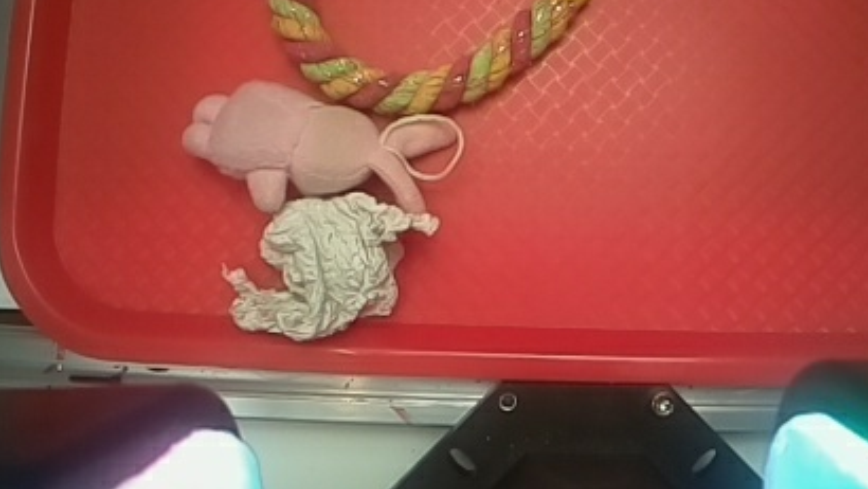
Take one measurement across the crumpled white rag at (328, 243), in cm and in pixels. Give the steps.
Real size ≈ 5.0 cm
Edge pixels: (318, 197), (347, 325)
Size in the image = sqrt((347 - 318)^2 + (325 - 197)^2) = 131 px
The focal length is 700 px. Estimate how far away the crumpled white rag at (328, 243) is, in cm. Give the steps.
Distance from the camera = focal length * real size / size in the image = 700 * 5.0 / 131 = 26.7 cm
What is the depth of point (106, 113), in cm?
29.8
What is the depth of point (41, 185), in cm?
29.1
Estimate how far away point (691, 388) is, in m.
0.283
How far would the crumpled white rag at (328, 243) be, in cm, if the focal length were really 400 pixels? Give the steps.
Distance from the camera = focal length * real size / size in the image = 400 * 5.0 / 131 = 15.3 cm
